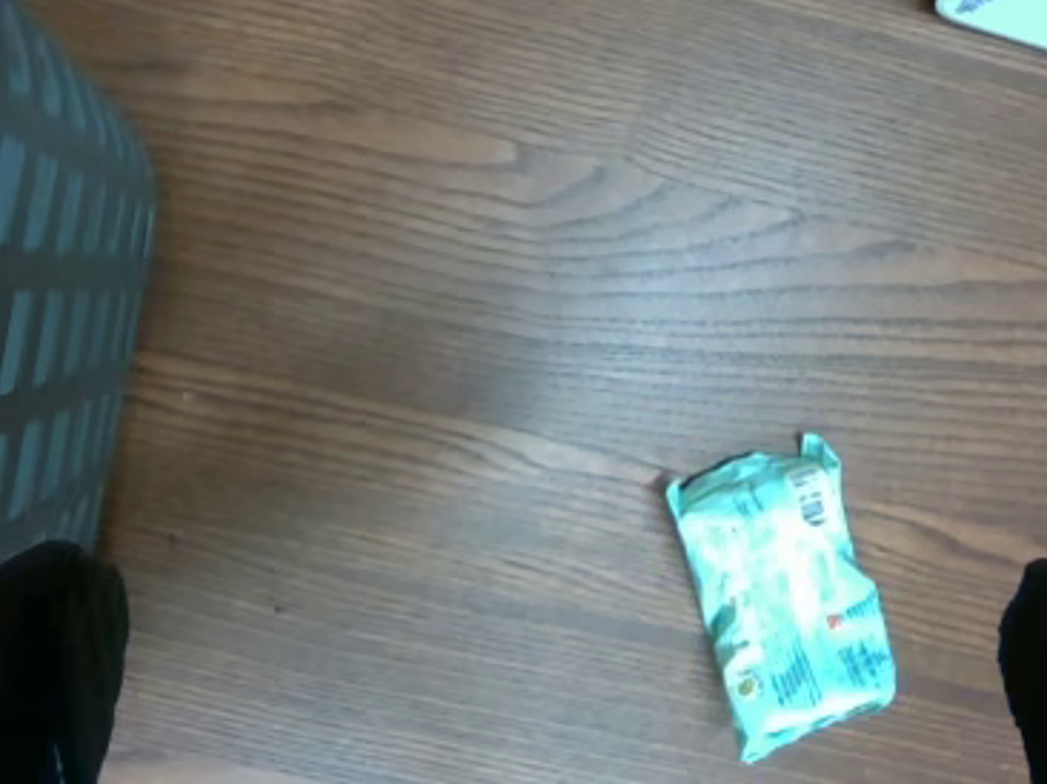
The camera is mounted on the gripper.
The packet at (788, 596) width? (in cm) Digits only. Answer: 6.8
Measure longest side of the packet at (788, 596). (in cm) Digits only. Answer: 11.3
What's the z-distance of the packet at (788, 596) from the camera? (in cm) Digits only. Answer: 38.6
